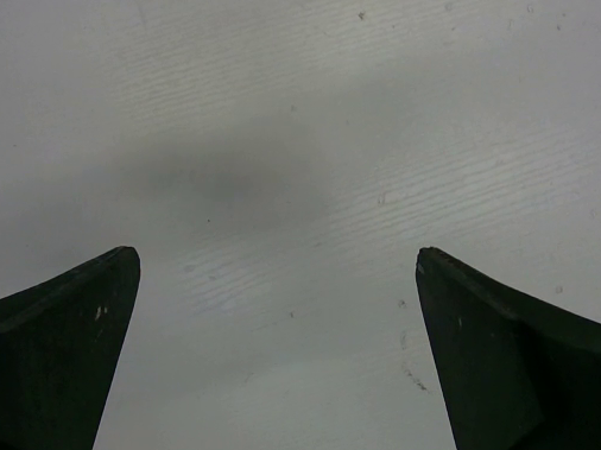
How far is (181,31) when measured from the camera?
0.215m

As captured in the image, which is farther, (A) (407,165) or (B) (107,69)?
(A) (407,165)

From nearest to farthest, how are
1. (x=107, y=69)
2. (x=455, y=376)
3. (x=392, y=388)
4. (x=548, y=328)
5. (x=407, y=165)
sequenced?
(x=548, y=328) < (x=455, y=376) < (x=107, y=69) < (x=407, y=165) < (x=392, y=388)

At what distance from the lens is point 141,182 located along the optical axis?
9.11 inches

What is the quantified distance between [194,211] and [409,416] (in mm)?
175

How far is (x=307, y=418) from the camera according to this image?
275mm

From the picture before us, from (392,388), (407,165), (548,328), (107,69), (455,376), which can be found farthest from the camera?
(392,388)

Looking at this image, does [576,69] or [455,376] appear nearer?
[455,376]

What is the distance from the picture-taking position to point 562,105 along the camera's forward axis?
24.0 cm

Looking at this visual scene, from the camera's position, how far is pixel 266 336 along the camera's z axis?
259 millimetres

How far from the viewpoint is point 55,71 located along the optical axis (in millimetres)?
214

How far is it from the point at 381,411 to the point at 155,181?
0.185 meters

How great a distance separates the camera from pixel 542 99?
238mm

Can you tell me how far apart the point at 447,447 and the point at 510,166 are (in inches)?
6.85

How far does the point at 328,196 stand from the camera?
0.792ft

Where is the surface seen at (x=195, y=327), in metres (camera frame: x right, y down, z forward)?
(-0.057, 0.055, 0.254)

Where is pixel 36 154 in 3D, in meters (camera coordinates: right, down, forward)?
(-0.130, -0.034, 0.224)

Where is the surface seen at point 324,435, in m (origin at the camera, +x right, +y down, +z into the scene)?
(0.014, 0.125, 0.279)

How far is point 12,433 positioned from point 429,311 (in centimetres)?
10.8

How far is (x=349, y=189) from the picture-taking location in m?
0.241

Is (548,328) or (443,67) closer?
(548,328)

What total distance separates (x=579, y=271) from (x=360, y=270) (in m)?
0.127

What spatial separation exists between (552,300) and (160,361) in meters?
0.225
